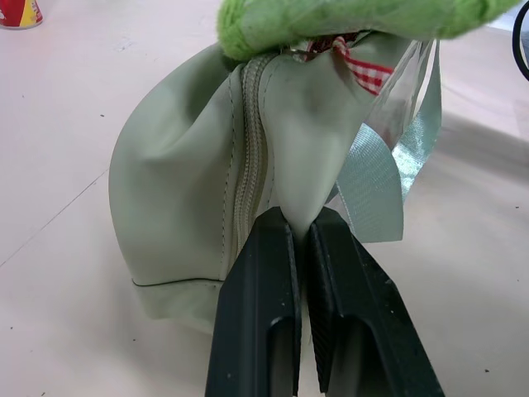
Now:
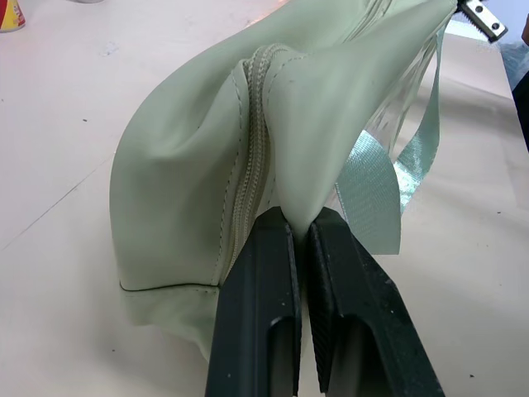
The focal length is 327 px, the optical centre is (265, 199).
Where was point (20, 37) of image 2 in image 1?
[37, 33]
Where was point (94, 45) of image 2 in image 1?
[109, 40]
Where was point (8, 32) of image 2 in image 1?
[26, 29]
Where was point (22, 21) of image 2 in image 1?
[40, 18]
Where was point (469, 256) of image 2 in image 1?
[476, 244]
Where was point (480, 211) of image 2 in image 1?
[488, 200]
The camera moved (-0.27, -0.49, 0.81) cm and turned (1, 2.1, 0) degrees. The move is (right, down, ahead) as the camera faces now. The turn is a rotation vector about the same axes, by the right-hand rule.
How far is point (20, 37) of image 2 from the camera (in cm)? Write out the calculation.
Same point in image 1: (37, 33)
Lens distortion: too large to triangulate
Depth ≈ 42.2 cm
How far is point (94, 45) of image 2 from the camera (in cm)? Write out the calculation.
Same point in image 1: (109, 40)
Lens distortion: small
Corrected for the turn = (109, 40) rotated by (-1, -2.1, 0) degrees = (95, 44)
Parallax in x = 95 − 94 = 1 px, too small to triangulate
Depth ≈ 42.8 cm
